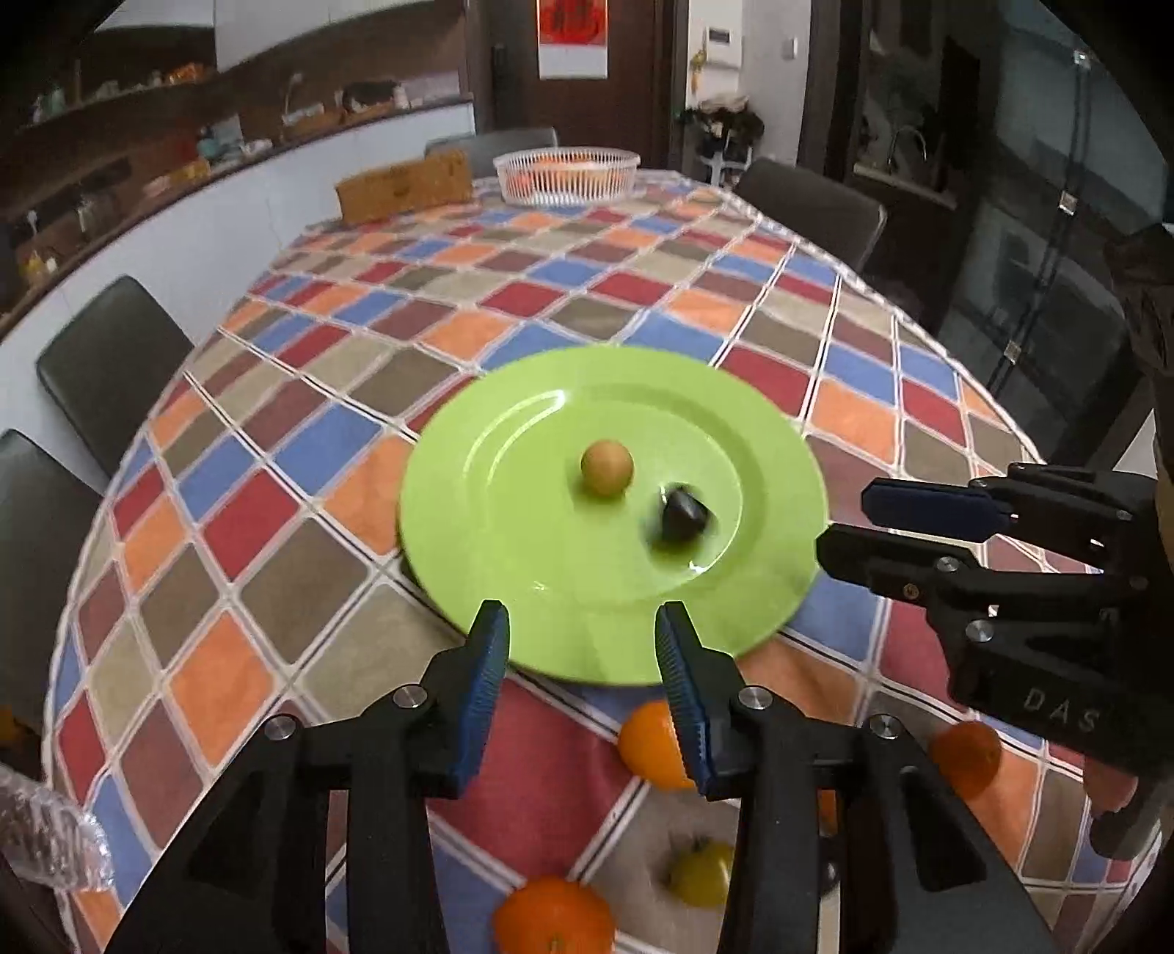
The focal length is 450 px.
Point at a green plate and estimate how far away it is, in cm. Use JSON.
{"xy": [513, 529], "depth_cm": 22.0}
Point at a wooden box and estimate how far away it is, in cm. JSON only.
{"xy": [403, 189], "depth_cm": 63.3}
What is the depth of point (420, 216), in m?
0.645
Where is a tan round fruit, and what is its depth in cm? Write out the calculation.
Location: (607, 467)
Opposite edges: (607, 439), (607, 501)
Apparent size = 501 − 439 = 62 px
Physical size ≈ 3.1 cm
Distance = focal length × physical size ÷ apparent size = 450 × 3.1 ÷ 62 = 22.5 cm
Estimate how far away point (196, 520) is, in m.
0.231
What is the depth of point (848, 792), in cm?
6.1
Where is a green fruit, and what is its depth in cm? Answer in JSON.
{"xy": [700, 873], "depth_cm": 10.8}
